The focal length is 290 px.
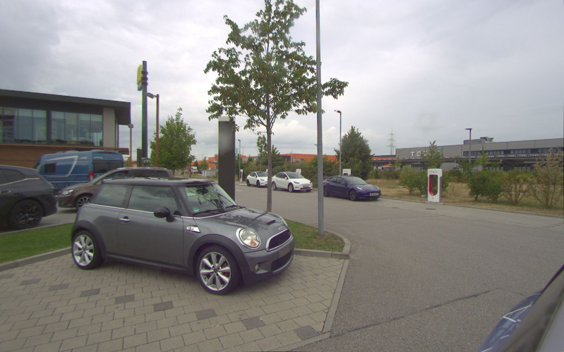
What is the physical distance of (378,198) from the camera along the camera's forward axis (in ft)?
58.5

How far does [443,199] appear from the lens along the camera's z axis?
16116mm

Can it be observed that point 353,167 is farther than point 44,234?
Yes

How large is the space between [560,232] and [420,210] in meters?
4.96

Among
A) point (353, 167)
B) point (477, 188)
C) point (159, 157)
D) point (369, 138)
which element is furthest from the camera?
point (369, 138)

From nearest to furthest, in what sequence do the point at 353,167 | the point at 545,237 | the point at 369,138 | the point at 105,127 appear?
the point at 545,237 < the point at 353,167 < the point at 369,138 < the point at 105,127

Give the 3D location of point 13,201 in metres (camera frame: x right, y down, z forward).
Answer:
(-6.58, 0.70, 7.25)

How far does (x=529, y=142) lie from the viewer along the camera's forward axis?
63.4 meters

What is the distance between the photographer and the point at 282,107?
7097 mm

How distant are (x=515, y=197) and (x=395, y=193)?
642 centimetres

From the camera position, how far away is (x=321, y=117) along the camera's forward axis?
21.5 ft

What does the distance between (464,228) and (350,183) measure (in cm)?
957

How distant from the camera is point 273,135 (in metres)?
7.24

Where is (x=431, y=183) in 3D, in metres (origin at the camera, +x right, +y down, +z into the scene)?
(8.11, 0.55, 15.42)

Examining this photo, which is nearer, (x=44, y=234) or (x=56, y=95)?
(x=44, y=234)

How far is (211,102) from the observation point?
7069 mm

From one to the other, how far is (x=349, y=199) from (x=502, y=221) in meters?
8.31

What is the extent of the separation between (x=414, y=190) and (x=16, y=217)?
1968 cm

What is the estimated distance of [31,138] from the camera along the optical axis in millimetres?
31880

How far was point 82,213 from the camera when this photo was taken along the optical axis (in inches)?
183

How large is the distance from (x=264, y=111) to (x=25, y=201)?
6.70 m

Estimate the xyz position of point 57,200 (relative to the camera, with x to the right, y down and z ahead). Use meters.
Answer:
(-6.30, 0.77, 8.31)

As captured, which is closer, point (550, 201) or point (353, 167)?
point (550, 201)
